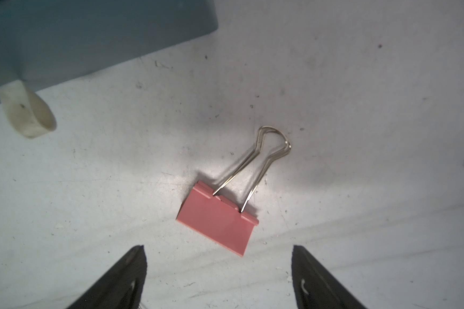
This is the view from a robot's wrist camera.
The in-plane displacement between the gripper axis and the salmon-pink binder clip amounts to 0.007 meters left and 0.002 meters up.
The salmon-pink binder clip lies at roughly 0.118 meters from the camera.
